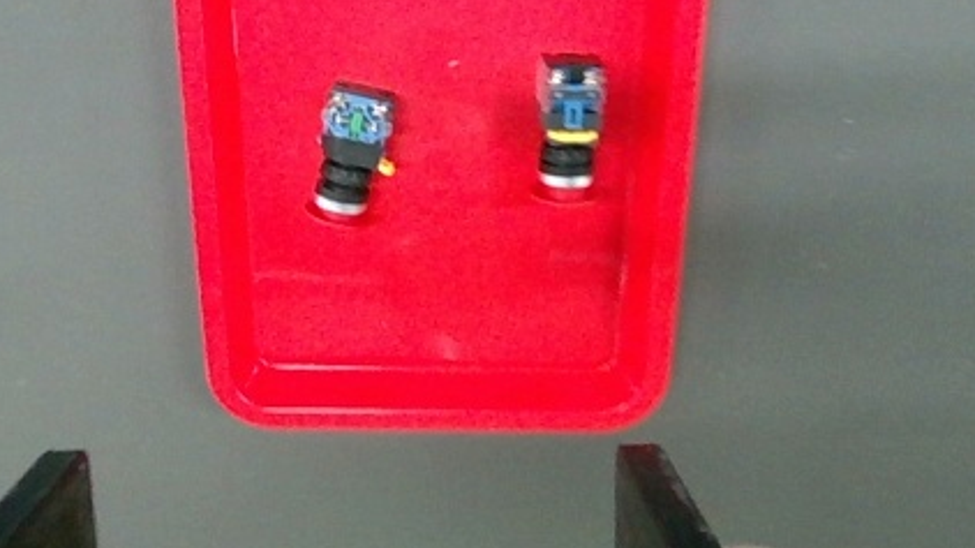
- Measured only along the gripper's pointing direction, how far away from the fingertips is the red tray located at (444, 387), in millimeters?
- 362 millimeters or so.
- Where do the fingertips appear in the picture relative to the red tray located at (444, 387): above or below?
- In the picture, the fingertips are below the red tray located at (444, 387).
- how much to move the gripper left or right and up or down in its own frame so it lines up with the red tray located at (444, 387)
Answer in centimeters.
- Move 2.8 centimeters right and 10.1 centimeters down.
